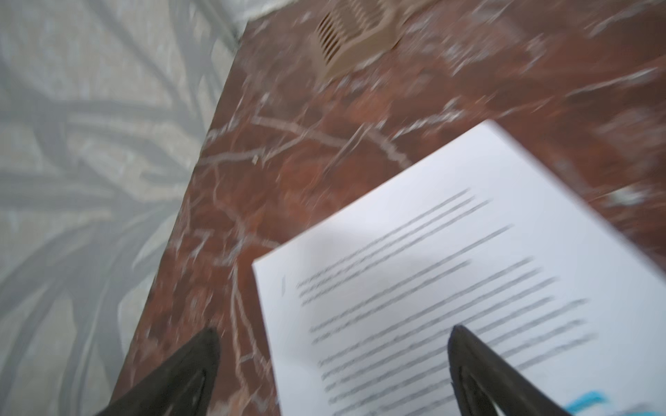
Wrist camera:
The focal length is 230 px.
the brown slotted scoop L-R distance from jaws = 2.8 cm to the right
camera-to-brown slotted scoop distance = 24.0 cm
